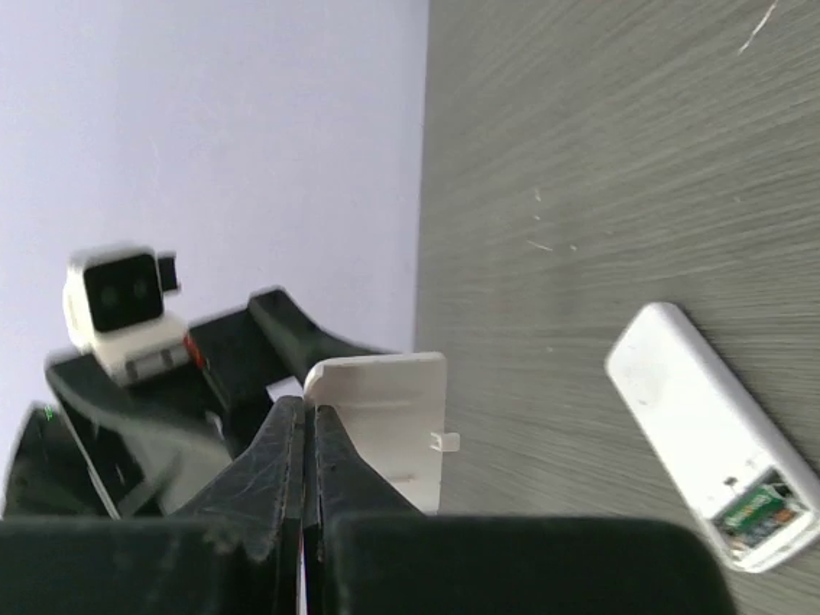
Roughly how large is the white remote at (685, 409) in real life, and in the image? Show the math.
True size ≈ 13.3 cm
Edge pixels: (624, 331), (796, 551)
Size in pixels = sqrt((796 - 624)^2 + (551 - 331)^2) = 279 px
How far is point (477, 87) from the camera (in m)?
0.585
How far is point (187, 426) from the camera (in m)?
0.233
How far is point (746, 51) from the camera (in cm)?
29.8
